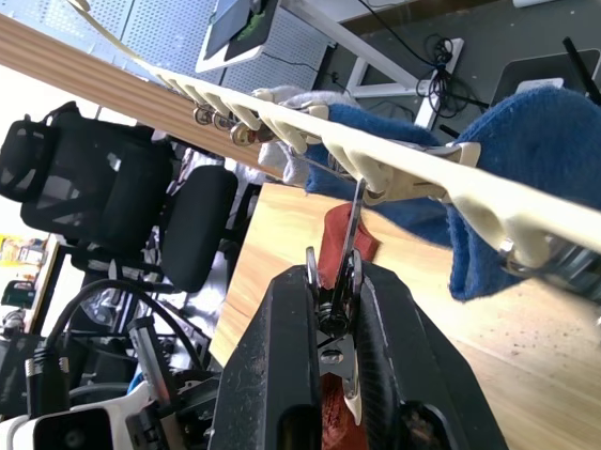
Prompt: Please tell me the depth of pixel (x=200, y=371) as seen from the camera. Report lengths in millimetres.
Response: 219 mm

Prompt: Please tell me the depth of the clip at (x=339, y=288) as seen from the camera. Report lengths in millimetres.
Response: 96 mm

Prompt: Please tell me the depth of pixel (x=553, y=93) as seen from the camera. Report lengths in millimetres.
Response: 110 mm

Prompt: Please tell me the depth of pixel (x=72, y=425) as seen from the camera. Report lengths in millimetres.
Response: 164 mm

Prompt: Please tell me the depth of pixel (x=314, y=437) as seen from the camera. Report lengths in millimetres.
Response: 60 mm

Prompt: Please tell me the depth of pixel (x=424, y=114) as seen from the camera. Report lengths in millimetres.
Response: 1227 mm

